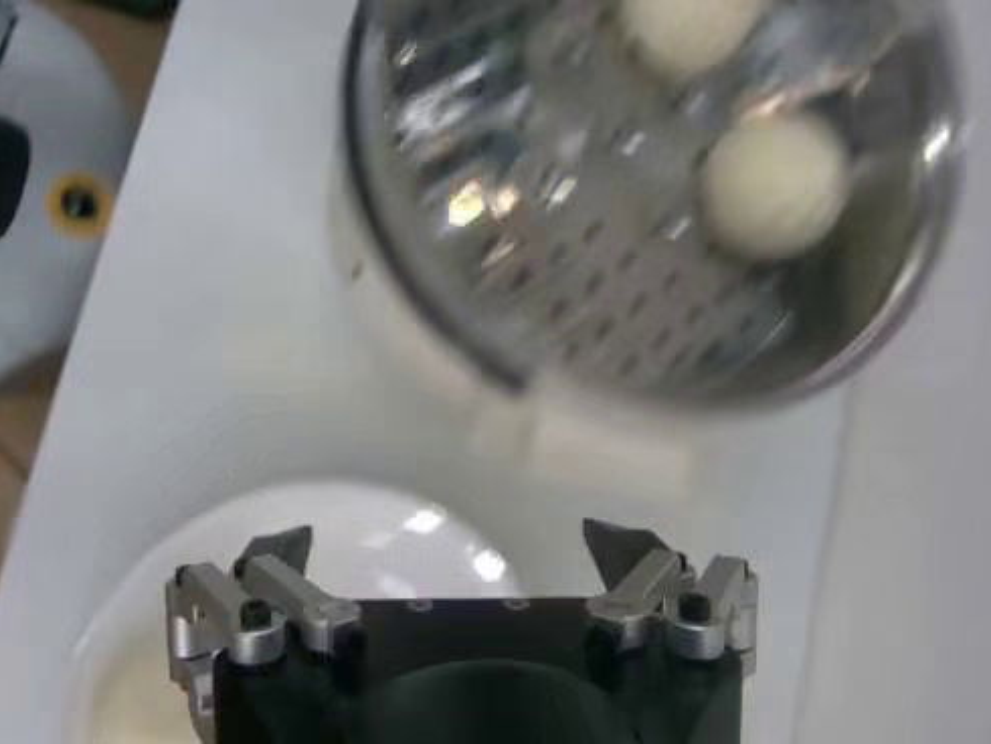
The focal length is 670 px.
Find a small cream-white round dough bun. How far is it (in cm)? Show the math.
Pixel: (773, 187)
Edges: (775, 116), (775, 259)
Size in pixels = 259 − 116 = 143 px
True size ≈ 7.8 cm
Depth = focal length × true size / size in pixels = 670 × 7.8 / 143 = 36.5 cm
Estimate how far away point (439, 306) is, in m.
0.31
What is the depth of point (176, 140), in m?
0.44
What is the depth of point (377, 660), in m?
0.14
